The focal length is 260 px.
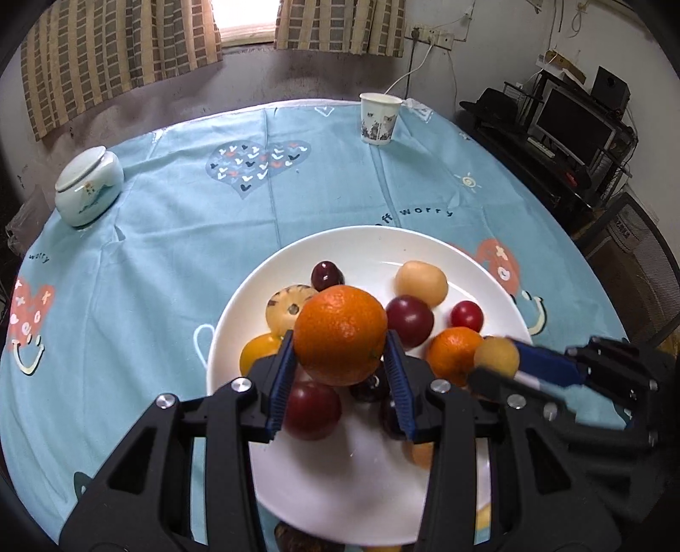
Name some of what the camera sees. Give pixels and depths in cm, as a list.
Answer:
- large round orange (340,334): 9.7 cm
- round white ceramic plate (425,238): 23.6 cm

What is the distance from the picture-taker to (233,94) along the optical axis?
0.767 metres

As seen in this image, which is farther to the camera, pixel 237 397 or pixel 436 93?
pixel 436 93

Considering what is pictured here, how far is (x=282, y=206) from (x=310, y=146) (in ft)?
0.504

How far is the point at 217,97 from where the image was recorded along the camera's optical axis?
0.751 m

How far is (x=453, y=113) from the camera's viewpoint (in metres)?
1.061

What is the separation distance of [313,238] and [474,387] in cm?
16.8

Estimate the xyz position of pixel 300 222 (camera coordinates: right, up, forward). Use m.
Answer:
(-0.042, 0.051, 0.279)

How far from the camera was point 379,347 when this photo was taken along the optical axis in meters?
0.107

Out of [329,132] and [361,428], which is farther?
[329,132]

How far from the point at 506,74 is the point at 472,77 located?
0.738 ft

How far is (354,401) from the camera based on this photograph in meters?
0.172

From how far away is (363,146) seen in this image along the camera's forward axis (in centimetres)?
39.6

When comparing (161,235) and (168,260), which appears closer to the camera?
(168,260)

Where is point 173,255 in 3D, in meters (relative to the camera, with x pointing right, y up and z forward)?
(-0.178, 0.015, 0.239)

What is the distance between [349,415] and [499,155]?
1149 millimetres

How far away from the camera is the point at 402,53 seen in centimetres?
71.8

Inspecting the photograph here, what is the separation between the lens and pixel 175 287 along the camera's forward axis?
21.7cm
